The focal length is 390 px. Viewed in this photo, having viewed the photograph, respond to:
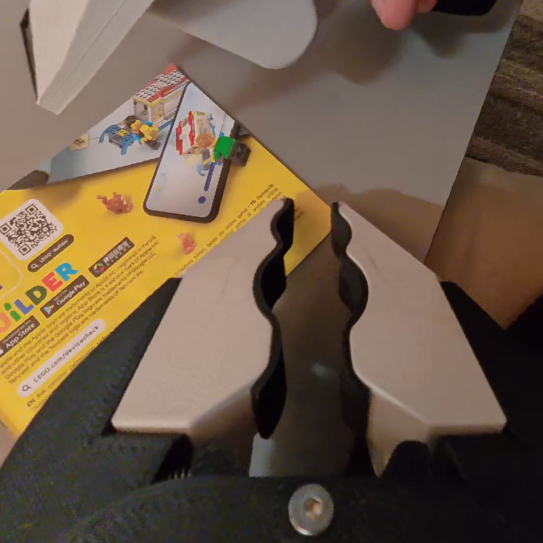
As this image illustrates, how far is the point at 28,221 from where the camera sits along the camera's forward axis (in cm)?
16.4

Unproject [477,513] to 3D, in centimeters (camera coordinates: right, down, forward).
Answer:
(2.7, 3.1, 4.9)

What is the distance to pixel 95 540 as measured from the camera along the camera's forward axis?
0.053 meters

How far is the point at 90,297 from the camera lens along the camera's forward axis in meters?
0.156

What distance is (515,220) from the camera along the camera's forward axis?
211mm

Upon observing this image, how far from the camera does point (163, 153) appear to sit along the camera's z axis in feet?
0.544

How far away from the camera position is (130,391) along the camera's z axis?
0.075 metres

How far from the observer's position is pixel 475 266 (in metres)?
0.203

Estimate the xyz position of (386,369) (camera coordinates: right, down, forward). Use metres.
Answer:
(0.023, 0.018, 0.073)

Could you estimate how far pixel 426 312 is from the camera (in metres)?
0.084

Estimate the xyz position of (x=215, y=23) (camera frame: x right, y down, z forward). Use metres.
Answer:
(-0.014, -0.066, 0.100)

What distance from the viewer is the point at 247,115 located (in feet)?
0.550
